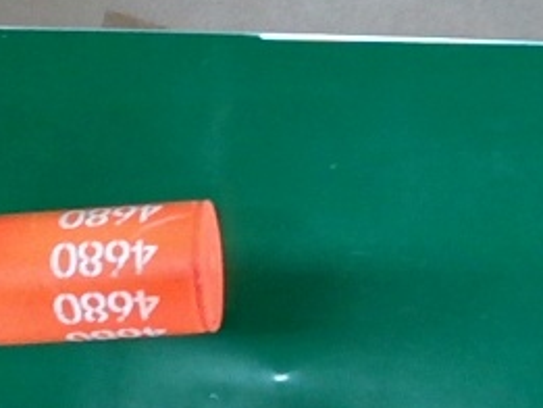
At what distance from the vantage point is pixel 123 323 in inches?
10.71

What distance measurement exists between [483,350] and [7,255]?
0.571ft

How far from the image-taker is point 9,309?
0.893 feet

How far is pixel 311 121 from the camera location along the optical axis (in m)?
0.29

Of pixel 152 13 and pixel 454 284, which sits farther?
pixel 152 13

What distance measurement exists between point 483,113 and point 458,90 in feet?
0.04

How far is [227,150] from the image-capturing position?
294 millimetres

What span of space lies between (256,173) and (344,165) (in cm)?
3.2

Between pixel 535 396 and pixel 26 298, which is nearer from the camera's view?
pixel 26 298

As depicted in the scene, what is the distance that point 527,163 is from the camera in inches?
11.43

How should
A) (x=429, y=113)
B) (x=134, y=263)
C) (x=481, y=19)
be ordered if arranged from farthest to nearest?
(x=481, y=19), (x=429, y=113), (x=134, y=263)

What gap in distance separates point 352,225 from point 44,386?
0.13 meters

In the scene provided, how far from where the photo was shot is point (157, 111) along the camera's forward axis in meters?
0.29

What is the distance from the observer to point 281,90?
11.46 inches

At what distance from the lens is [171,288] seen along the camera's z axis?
0.27 metres

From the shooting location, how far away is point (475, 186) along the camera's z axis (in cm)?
29.2

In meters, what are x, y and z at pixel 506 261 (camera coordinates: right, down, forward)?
(0.086, 0.021, 0.294)

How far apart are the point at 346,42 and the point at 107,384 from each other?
0.15 meters

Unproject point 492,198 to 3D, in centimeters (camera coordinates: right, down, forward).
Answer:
(8.0, -0.2, 29.2)

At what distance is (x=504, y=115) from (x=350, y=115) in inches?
2.16

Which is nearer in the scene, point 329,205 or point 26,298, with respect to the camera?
point 26,298

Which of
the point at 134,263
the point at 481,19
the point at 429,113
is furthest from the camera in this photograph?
the point at 481,19

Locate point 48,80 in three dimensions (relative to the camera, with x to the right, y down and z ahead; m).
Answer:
(-0.082, -0.045, 0.294)
